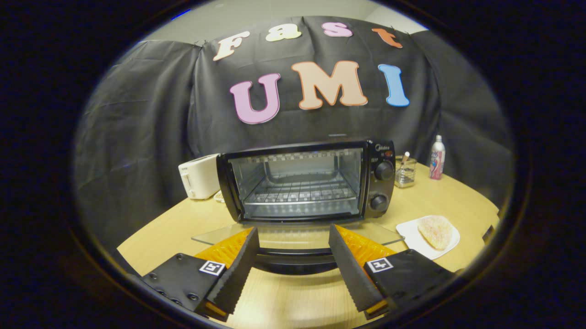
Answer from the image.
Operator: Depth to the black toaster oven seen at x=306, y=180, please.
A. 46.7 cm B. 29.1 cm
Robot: A
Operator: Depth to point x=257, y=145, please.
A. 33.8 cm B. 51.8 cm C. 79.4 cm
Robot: C
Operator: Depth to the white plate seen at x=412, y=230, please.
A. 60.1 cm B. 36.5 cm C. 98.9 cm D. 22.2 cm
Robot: D
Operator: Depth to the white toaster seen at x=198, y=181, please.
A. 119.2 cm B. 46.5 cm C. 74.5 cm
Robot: B
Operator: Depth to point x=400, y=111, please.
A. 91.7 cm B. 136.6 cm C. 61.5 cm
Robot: C
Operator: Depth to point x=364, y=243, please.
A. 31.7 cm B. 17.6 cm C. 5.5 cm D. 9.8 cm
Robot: D
